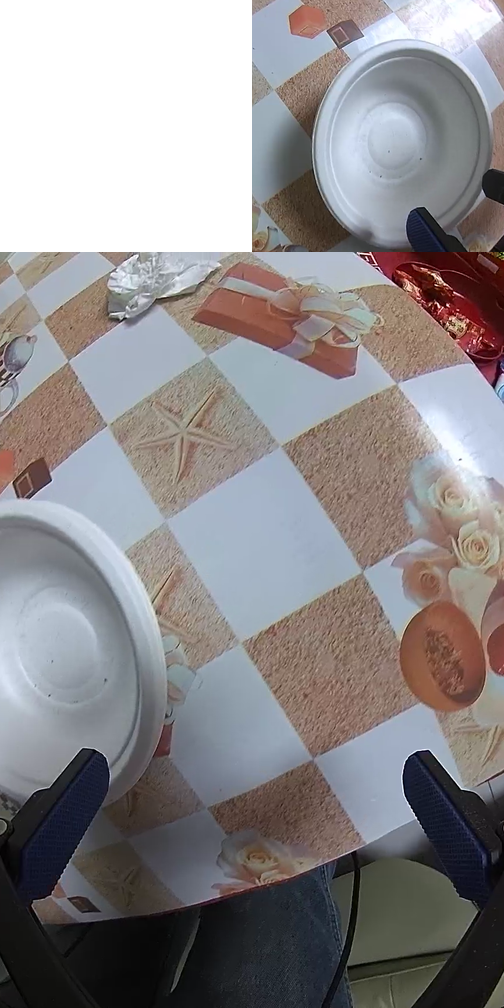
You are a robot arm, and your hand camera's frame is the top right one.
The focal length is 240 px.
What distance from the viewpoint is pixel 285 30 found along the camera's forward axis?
17.7 centimetres

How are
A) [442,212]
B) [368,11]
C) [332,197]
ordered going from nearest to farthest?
[332,197]
[442,212]
[368,11]

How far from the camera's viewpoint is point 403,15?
209 mm

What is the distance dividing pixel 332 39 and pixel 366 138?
86 mm

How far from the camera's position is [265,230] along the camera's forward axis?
0.17m

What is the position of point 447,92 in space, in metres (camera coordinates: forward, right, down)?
(0.179, 0.054, -0.025)

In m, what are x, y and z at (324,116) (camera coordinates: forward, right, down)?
(0.128, -0.029, -0.005)

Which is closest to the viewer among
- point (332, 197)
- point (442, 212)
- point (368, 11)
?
point (332, 197)

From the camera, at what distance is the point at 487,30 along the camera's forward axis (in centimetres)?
23.5

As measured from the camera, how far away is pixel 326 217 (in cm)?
18.3

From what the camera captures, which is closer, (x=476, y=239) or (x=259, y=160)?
(x=259, y=160)

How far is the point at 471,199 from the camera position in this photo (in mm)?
167

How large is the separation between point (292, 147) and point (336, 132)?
52 millimetres

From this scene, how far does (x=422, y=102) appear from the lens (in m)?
0.19

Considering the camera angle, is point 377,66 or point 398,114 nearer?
point 377,66

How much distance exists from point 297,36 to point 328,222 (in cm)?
15.4

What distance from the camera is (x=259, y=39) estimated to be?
17.0 centimetres

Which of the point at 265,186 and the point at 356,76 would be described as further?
the point at 265,186

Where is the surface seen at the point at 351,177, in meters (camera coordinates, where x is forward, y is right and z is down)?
(0.164, -0.018, 0.036)

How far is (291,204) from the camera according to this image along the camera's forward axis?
17.5 centimetres

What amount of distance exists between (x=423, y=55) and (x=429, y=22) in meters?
0.09

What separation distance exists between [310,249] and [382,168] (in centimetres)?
9.1

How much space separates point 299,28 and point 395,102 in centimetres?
9.8
